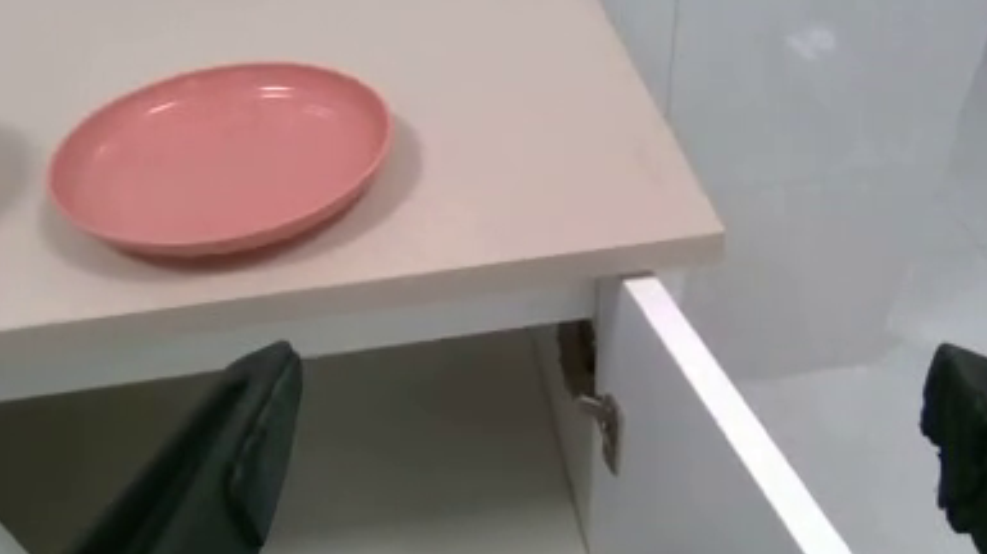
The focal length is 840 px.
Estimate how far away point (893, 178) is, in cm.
118.8
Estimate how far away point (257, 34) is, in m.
0.552
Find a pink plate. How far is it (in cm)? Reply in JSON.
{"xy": [214, 162], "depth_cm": 44.7}
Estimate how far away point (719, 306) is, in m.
1.320
